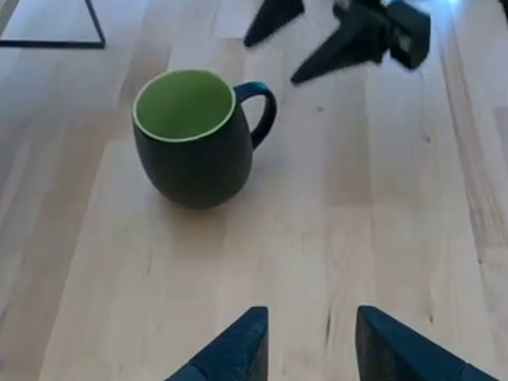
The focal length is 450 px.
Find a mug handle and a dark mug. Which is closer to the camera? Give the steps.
Mug handle: pixel (254, 89), depth ~ 41.1 cm
Dark mug: pixel (196, 141), depth ~ 34.2 cm
Compare the depths: 34.2 < 41.1
Closer: dark mug
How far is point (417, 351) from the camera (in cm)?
8.0
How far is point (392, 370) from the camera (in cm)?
8.1
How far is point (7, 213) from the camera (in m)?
0.44
